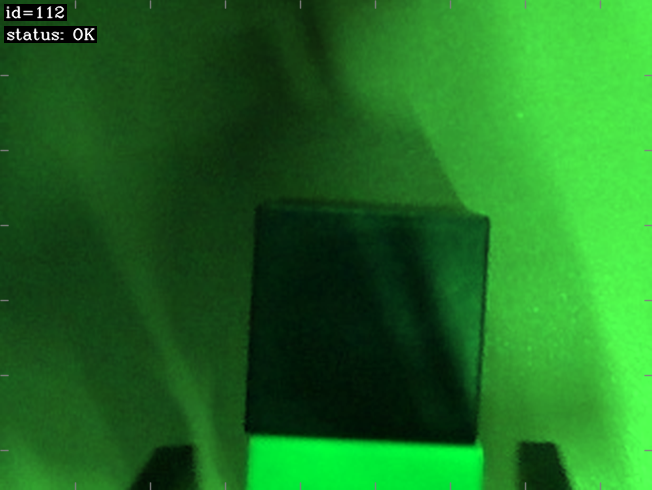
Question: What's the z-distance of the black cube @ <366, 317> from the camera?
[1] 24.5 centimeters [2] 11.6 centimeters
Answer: 2

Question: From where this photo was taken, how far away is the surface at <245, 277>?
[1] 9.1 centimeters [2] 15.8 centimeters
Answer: 2

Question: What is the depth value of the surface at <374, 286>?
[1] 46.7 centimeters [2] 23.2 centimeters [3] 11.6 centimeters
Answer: 3

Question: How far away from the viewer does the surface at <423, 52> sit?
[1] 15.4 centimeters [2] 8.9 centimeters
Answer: 1

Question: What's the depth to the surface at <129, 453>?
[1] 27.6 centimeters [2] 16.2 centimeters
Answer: 2

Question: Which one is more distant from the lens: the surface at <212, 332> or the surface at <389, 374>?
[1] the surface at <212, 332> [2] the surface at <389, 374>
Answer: 1

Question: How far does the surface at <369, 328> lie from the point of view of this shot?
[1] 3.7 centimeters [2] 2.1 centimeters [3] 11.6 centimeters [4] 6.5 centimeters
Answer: 3

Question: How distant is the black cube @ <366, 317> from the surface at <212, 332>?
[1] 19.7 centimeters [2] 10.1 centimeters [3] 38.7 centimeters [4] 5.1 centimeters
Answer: 4

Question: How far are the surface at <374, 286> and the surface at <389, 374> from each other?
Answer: 1.3 centimeters

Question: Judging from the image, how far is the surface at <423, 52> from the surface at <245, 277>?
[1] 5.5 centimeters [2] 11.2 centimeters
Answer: 1

